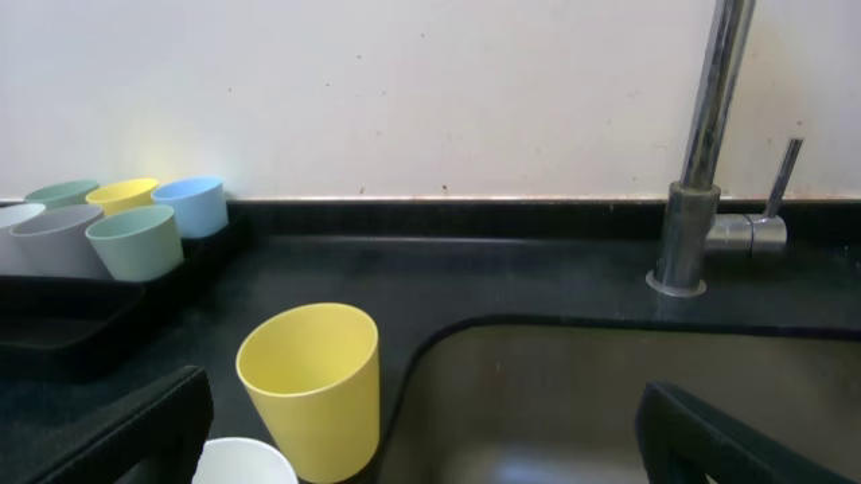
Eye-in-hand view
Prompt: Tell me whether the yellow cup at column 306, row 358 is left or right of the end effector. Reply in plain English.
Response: Compared with the jaws, the yellow cup at column 306, row 358 is off to the left.

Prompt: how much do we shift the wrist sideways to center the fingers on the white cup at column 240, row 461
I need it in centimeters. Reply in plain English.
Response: With respect to the gripper tips, the lateral displacement of the white cup at column 240, row 461 is 8.2 centimeters to the left.

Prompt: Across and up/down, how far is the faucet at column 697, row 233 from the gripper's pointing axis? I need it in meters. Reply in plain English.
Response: The in-plane displacement from the gripper axis to the faucet at column 697, row 233 amounts to 0.215 meters to the right and 0.087 meters down.

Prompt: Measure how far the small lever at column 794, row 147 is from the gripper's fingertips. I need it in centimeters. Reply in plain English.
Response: The straight-line distance between the gripper tips and the small lever at column 794, row 147 is 36.3 centimeters.

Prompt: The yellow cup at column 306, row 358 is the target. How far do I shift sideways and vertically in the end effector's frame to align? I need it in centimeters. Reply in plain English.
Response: To line the gripper up with the yellow cup at column 306, row 358 in its own frame, it should move 7.8 centimeters to the left and 11.5 centimeters down.

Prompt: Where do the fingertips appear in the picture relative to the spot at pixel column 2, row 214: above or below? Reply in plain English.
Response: The fingertips appear below the spot at pixel column 2, row 214 in the picture.

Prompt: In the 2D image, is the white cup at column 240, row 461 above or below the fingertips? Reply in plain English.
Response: In the 2D image, the white cup at column 240, row 461 is below the fingertips.

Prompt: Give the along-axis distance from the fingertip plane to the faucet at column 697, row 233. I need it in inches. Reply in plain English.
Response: The approach depth from the fingertips to the faucet at column 697, row 233 is about 9.9 inches.

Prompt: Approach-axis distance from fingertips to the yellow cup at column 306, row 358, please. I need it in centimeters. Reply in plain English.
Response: The gripper's remaining advance to be level with the yellow cup at column 306, row 358 is 13.1 centimeters.

